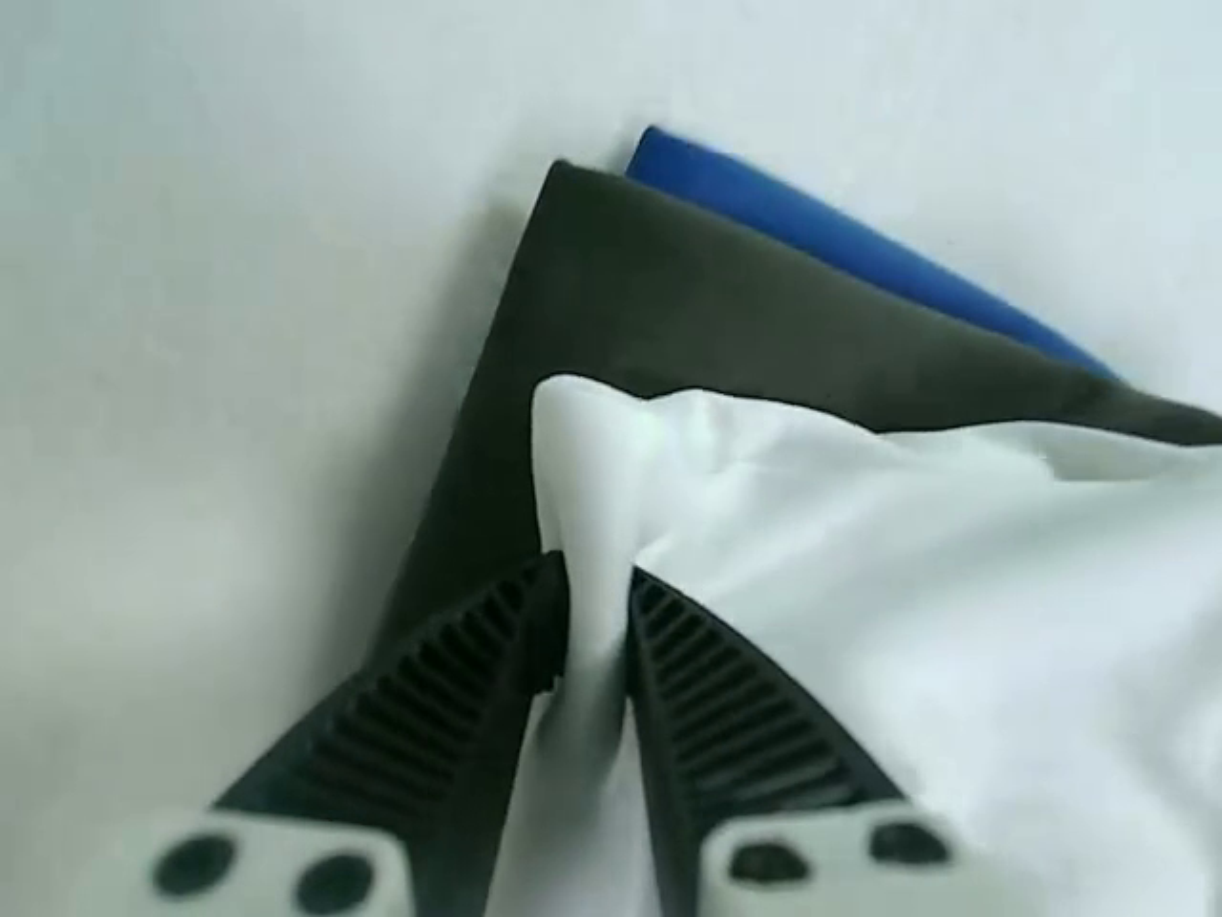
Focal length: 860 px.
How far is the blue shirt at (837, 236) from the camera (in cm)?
18.2
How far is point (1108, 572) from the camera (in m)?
0.147
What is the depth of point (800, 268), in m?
0.158
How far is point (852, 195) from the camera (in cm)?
18.4
